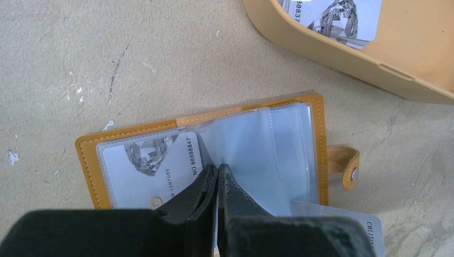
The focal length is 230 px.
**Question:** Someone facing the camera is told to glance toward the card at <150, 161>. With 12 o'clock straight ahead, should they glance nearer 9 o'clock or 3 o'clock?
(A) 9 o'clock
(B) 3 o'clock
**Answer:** (B) 3 o'clock

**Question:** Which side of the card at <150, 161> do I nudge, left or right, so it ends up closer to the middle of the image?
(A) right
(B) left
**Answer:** (B) left

